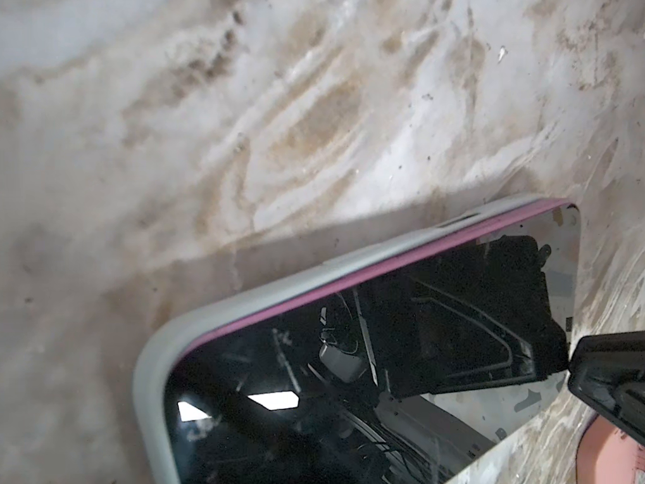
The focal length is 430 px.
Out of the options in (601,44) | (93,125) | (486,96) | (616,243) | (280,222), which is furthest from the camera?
(616,243)

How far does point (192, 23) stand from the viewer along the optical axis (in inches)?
3.24

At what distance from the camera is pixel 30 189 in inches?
2.62

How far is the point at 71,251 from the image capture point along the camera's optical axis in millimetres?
71

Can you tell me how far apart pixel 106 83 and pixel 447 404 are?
11.1 cm

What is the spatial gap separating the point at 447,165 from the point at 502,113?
0.099 ft

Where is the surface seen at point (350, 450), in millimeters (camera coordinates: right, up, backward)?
(6, -48, -100)

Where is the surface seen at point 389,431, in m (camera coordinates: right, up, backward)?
(0.017, -0.047, -0.108)

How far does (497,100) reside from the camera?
147mm

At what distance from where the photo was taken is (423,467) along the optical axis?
0.389ft

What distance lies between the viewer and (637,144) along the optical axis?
0.734ft

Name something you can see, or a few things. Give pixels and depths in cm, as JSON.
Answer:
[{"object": "grey phone case", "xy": [150, 407], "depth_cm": 7.0}]

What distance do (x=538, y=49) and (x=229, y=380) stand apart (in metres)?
0.144

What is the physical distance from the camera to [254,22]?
0.090 metres

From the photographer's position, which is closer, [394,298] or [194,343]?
[194,343]

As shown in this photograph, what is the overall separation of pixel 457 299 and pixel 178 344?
0.255ft

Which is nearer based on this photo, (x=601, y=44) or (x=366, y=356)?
(x=366, y=356)

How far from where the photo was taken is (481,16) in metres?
0.137
